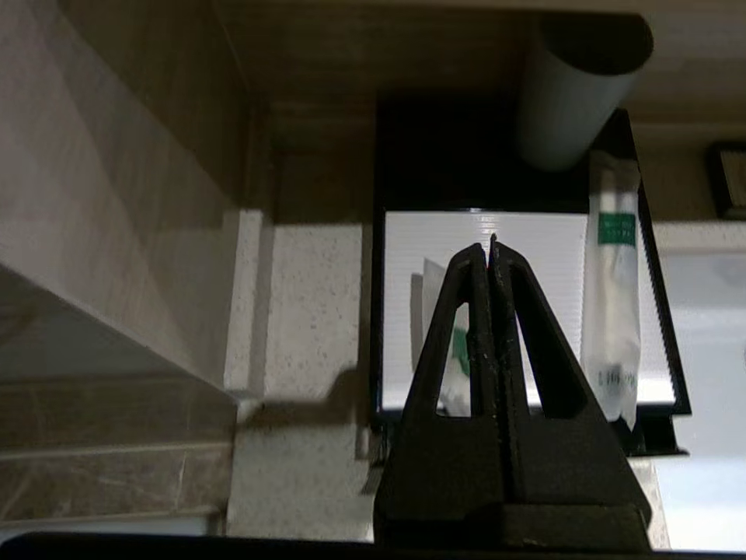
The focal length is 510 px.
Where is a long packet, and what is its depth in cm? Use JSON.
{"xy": [611, 312], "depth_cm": 35.0}
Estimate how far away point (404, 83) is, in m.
0.414
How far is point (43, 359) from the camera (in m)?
0.238
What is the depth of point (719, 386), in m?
0.564
